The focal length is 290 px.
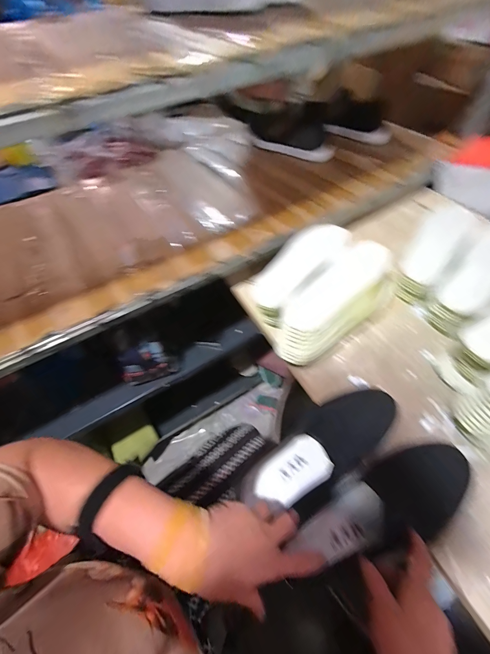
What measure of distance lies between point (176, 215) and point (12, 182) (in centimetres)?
55.6

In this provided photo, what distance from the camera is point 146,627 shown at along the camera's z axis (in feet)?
0.74

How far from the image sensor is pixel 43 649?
0.17 meters

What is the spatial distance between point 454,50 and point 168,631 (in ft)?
6.82

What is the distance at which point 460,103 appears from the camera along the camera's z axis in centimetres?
138.7

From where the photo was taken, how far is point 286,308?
19.18 inches

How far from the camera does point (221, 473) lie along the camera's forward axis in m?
0.50

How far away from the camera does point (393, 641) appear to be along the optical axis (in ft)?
0.83

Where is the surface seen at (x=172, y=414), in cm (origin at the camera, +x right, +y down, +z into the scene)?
(-25.5, 30.7, 101.1)

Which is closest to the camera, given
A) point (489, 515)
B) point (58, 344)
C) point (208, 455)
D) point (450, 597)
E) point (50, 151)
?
point (489, 515)

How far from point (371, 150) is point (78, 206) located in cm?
74.1

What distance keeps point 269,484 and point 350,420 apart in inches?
5.74

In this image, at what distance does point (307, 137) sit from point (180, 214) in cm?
41.2

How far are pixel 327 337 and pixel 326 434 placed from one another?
15.1cm

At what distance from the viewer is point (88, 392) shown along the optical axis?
0.76m

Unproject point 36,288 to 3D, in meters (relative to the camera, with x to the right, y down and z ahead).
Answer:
(-0.384, -0.071, 0.530)

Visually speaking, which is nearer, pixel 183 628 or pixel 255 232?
pixel 183 628

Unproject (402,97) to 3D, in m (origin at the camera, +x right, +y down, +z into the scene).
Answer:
(0.820, -1.194, 1.497)

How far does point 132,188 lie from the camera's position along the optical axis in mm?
705

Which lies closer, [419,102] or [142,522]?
[142,522]

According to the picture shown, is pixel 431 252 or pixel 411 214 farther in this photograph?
pixel 411 214

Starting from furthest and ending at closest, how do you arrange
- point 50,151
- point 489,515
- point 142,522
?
point 50,151 → point 489,515 → point 142,522

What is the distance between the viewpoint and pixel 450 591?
599 mm
